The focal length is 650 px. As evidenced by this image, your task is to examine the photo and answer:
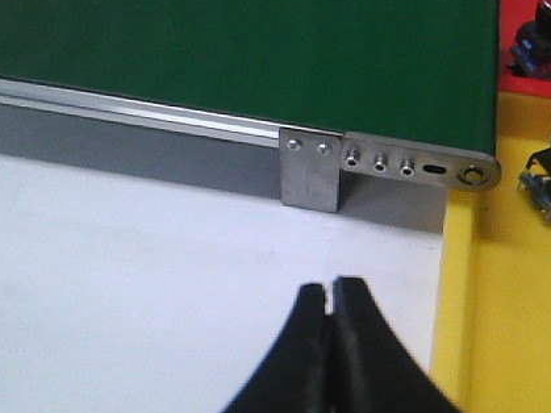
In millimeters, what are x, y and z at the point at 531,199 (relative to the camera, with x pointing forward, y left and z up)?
(372, -151, 4)

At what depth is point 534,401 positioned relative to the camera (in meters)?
0.313

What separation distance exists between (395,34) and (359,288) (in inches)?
11.01

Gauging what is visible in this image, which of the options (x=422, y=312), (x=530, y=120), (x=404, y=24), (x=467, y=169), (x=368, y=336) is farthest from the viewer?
(x=530, y=120)

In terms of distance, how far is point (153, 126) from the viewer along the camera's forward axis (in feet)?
1.141

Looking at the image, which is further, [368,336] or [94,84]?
[94,84]

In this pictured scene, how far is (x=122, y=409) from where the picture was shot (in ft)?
1.061

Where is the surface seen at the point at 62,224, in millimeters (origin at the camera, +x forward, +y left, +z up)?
(383, 120, -9)

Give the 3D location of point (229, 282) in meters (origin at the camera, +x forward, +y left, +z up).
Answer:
(0.358, 0.025, -0.041)

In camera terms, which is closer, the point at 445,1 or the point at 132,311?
the point at 132,311

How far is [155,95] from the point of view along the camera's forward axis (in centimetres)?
34.1

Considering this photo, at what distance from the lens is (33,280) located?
0.364 m

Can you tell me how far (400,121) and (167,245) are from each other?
0.483 ft

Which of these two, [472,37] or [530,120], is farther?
[530,120]

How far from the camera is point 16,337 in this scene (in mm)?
347

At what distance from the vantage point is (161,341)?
341 mm

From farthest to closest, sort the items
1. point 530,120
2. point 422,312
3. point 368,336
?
point 530,120 → point 422,312 → point 368,336

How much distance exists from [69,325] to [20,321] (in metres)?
0.025

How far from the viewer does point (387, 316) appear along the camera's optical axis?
1.126ft

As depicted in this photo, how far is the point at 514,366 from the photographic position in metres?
0.323

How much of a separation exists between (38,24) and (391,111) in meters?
0.206

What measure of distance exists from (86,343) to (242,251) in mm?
91
